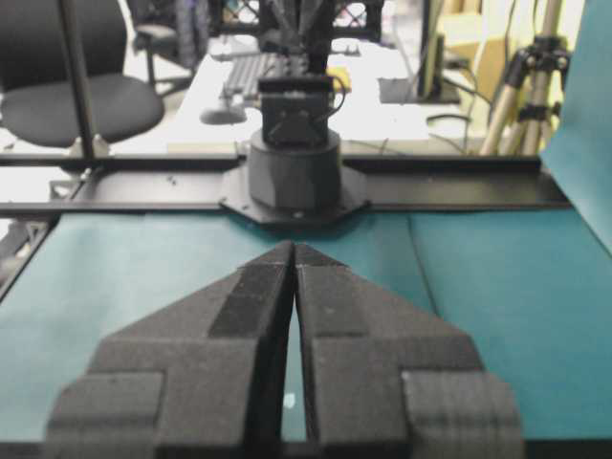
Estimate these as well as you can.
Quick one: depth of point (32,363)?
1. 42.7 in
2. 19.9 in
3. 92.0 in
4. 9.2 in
2
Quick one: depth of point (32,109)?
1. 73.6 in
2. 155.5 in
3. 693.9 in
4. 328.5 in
1
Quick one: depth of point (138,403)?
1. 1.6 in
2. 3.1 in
2
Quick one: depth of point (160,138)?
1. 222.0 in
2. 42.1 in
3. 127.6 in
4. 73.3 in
4
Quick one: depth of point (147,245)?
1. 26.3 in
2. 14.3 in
1
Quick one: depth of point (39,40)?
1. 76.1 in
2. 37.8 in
1
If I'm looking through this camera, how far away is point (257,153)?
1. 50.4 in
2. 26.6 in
2
